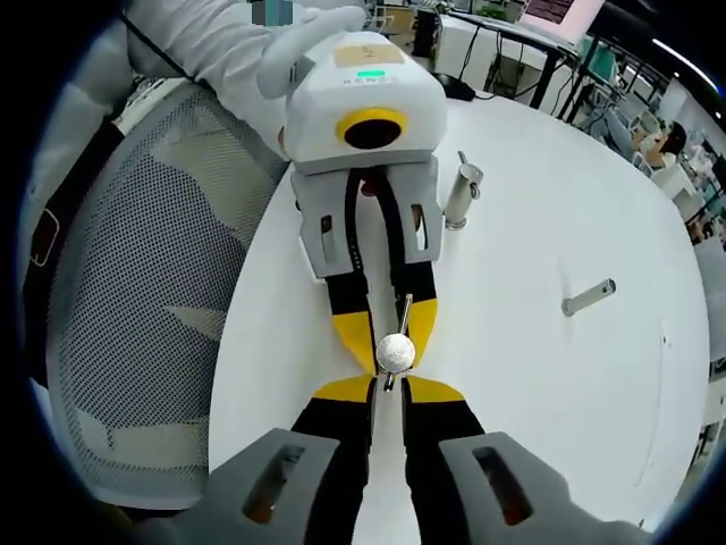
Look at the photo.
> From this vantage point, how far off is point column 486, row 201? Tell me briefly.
Point column 486, row 201 appears at a camera distance of 22.8 centimeters.
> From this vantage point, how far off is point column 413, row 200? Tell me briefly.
Point column 413, row 200 appears at a camera distance of 13.1 centimeters.
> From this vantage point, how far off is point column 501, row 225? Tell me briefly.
Point column 501, row 225 appears at a camera distance of 21.6 centimeters.
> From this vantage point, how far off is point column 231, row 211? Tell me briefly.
Point column 231, row 211 appears at a camera distance of 21.6 centimeters.
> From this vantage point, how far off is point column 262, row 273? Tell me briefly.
Point column 262, row 273 appears at a camera distance of 19.7 centimeters.
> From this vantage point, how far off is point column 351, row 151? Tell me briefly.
Point column 351, row 151 appears at a camera distance of 10.0 centimeters.
